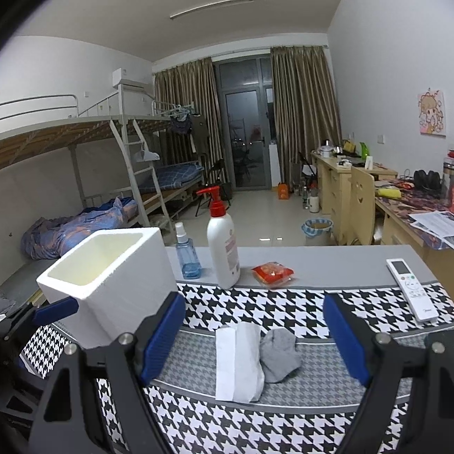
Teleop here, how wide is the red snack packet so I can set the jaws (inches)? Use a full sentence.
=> Measured across, the red snack packet comes to 2.6 inches.
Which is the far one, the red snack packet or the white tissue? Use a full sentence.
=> Of the red snack packet and the white tissue, the one sitting further away is the red snack packet.
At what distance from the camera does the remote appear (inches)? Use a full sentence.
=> From the viewpoint of this photo, the remote is 12.6 inches away.
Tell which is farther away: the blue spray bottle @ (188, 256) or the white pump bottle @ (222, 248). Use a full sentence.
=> In terms of distance to the camera, between the blue spray bottle @ (188, 256) and the white pump bottle @ (222, 248) the larger belongs to the blue spray bottle.
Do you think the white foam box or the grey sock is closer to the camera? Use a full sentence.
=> Of the white foam box and the grey sock, nearest the camera position is the white foam box.
